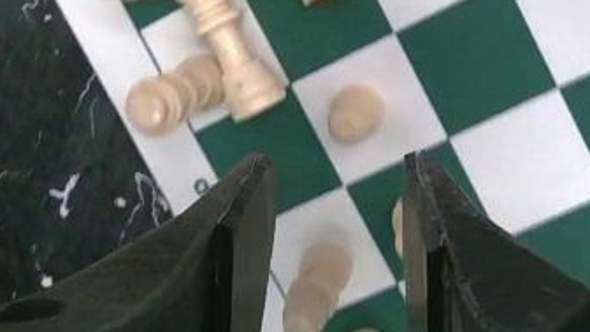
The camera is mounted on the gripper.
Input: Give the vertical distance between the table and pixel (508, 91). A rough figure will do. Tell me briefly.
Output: It's 0 millimeters up.
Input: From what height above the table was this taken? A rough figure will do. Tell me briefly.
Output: The camera is at 233 millimeters.
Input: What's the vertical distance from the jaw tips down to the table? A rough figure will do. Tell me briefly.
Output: The drop is 92 millimeters.
